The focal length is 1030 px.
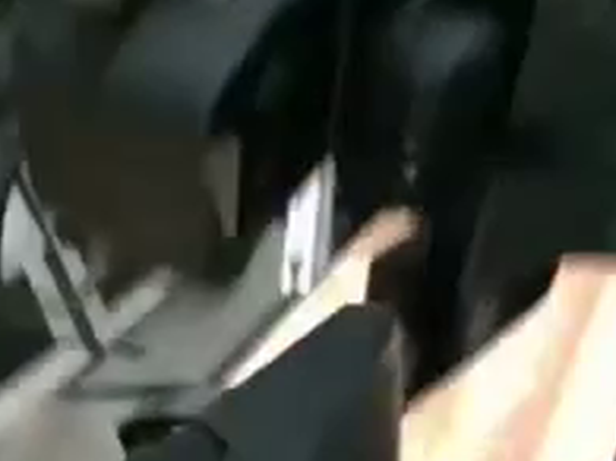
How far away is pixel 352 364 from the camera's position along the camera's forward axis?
87 millimetres

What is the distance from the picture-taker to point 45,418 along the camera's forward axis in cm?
265.2

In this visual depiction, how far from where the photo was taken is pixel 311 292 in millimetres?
604

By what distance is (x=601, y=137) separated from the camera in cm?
16.7

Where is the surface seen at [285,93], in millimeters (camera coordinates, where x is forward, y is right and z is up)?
(164, -3, 22)

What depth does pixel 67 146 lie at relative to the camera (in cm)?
17.1

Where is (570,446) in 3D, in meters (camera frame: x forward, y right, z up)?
(0.390, 0.102, -0.084)

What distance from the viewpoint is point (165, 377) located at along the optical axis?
103.84 inches

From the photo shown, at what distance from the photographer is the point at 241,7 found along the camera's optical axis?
0.487ft

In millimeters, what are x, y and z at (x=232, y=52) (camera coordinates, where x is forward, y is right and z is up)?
(147, -10, 25)

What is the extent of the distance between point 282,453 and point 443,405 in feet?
1.270

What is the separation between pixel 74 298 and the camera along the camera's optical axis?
290.8 centimetres

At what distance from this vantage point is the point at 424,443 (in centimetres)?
42.6
